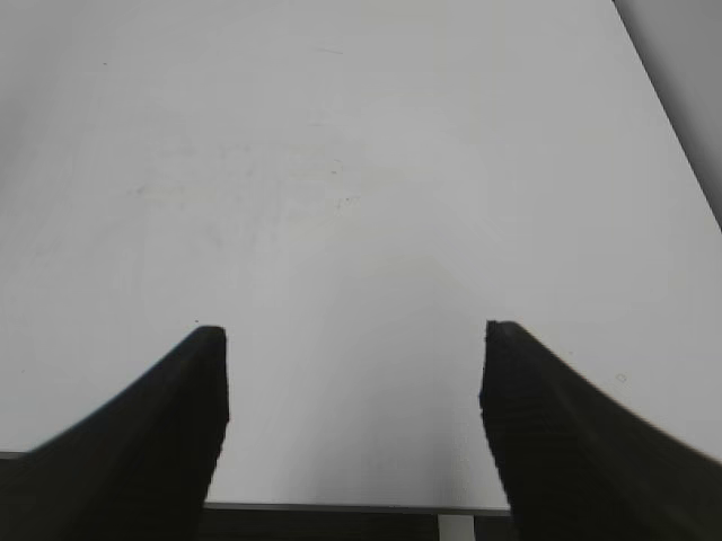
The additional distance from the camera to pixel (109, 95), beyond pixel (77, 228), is 95 mm.
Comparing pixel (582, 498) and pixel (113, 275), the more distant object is pixel (113, 275).
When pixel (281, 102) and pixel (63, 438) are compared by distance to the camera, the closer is pixel (63, 438).
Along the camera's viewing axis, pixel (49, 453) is 74 mm out.
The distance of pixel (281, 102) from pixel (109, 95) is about 164 mm.
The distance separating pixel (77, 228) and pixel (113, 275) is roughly 59 mm.
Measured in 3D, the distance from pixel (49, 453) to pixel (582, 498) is 71 mm.
